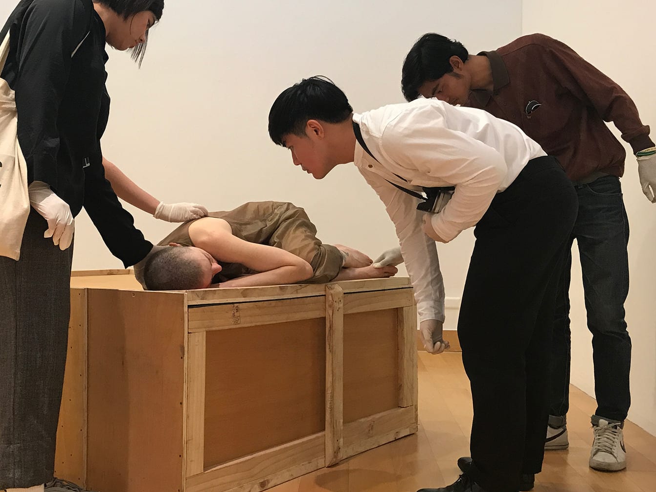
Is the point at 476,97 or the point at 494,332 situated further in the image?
the point at 476,97

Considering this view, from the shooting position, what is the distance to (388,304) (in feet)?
6.85

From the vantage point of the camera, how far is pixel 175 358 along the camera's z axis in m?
1.38

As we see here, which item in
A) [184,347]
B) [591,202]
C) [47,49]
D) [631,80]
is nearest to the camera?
[47,49]

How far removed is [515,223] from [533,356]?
13.8 inches

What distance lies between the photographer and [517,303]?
139 cm

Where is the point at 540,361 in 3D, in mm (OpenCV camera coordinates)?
(508, 276, 1522)

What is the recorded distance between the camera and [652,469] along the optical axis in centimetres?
176

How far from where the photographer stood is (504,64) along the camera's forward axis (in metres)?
1.98

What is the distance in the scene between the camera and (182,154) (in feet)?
12.9

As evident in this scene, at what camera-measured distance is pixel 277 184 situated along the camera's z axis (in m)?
3.91

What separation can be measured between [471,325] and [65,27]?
3.36 ft

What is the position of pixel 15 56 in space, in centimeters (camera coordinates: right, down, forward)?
(-58, -35, 118)

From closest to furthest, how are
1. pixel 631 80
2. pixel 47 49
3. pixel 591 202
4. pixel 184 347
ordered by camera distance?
1. pixel 47 49
2. pixel 184 347
3. pixel 591 202
4. pixel 631 80

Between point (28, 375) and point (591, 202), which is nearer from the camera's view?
point (28, 375)

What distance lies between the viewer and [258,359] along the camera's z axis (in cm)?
159

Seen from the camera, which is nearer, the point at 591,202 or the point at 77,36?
the point at 77,36

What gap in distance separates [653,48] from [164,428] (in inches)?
76.8

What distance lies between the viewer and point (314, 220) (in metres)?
3.87

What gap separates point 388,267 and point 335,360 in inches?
16.9

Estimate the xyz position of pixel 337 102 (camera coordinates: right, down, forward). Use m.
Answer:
(0.02, -0.34, 1.50)

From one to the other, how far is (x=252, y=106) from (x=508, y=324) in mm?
2900

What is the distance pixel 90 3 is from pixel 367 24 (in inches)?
114
